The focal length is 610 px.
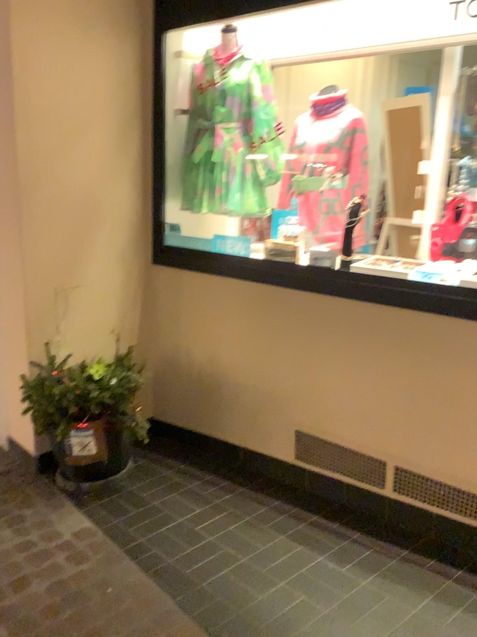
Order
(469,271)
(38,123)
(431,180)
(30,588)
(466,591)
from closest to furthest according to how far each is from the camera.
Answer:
(466,591) < (30,588) < (469,271) < (38,123) < (431,180)

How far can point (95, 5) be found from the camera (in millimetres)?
2876

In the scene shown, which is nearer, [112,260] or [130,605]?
[130,605]

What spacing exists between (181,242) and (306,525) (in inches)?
62.6

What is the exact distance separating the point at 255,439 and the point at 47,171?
1.61 meters

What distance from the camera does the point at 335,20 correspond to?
2.97 m

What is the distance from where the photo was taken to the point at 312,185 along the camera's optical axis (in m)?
3.09

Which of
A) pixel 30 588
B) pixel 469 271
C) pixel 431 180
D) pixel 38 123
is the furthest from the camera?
pixel 431 180

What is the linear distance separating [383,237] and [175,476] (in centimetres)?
199

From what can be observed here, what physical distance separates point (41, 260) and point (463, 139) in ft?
6.84

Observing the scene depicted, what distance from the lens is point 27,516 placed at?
2658 mm

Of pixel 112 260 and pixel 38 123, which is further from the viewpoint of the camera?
pixel 112 260

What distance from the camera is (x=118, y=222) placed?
124 inches

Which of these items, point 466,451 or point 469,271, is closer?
point 466,451

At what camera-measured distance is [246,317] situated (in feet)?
9.23

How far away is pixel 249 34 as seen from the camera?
3.26 meters

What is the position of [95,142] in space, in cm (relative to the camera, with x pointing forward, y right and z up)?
(300, -70, 86)

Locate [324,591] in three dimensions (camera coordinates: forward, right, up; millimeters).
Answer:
(2073, 292, -933)

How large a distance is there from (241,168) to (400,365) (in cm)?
129

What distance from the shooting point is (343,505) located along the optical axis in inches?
100

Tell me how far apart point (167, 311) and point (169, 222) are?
50 cm

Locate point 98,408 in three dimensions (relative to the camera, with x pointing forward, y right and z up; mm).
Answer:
(2795, -647, -415)

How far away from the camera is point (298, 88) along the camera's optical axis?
3870mm
